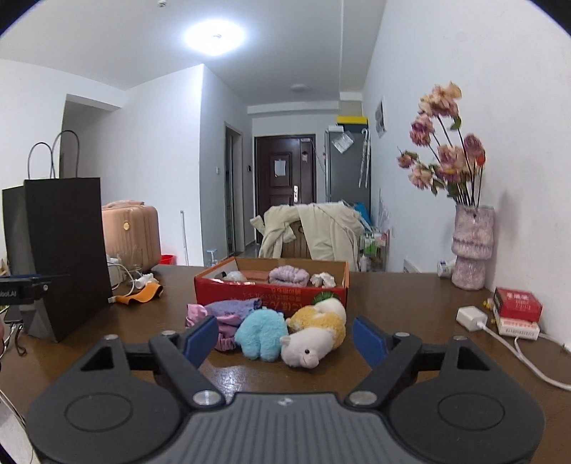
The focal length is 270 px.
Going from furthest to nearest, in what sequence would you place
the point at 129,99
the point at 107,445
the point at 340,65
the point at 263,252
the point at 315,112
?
the point at 315,112, the point at 129,99, the point at 340,65, the point at 263,252, the point at 107,445

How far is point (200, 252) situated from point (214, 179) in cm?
101.2

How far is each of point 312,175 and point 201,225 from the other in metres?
2.581

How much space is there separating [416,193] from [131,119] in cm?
353.8

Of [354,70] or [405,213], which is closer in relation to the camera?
[405,213]

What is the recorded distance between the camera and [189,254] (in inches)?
122.55

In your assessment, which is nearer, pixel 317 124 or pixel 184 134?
pixel 184 134

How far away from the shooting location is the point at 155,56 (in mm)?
2087

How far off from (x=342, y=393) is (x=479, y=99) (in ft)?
2.934

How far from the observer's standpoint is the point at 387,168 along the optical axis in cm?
208.8

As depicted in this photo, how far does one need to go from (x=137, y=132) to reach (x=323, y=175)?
3.271 meters

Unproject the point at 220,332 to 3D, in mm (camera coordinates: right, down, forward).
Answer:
(-108, 121, 412)

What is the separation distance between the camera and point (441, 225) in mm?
1030

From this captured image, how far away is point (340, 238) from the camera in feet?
4.271

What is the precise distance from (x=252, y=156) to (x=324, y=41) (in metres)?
2.918

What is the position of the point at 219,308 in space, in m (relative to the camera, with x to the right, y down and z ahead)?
(-0.127, 0.095, 0.484)

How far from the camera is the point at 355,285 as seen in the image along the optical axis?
0.711 meters

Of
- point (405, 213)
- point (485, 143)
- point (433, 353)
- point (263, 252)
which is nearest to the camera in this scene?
point (433, 353)

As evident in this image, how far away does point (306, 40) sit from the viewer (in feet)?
6.954

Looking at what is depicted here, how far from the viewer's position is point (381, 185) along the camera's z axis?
239.6cm

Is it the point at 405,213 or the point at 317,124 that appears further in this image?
the point at 317,124

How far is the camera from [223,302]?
20.14 inches

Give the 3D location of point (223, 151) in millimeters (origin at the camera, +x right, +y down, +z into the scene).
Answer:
(-913, -1515, 3502)
